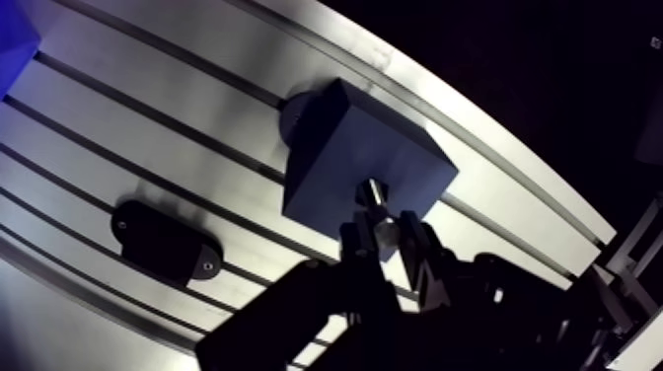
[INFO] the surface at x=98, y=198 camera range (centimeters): 29.0
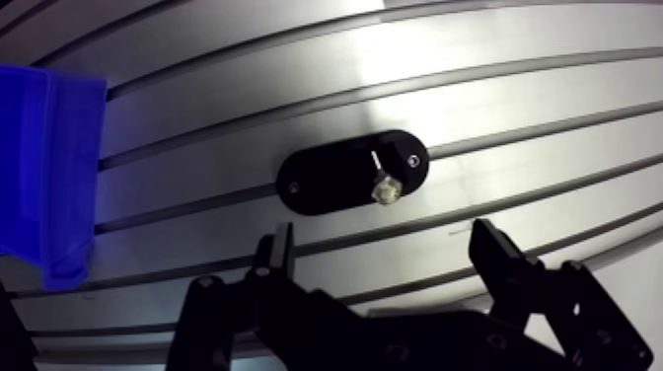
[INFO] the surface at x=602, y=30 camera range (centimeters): 22.4
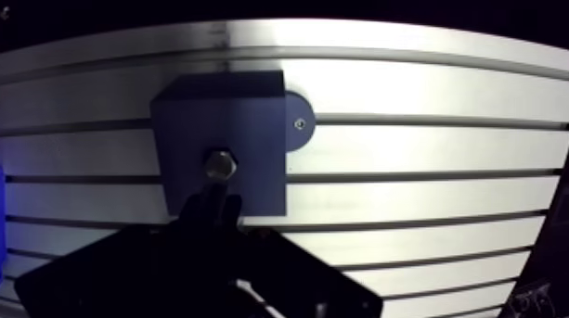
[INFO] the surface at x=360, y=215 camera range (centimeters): 30.0
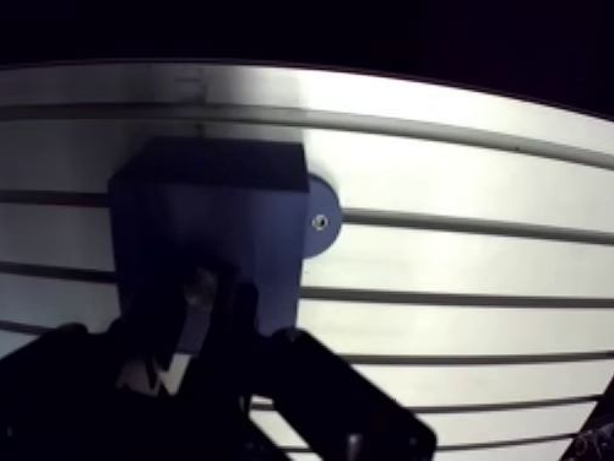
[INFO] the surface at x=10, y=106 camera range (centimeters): 21.0
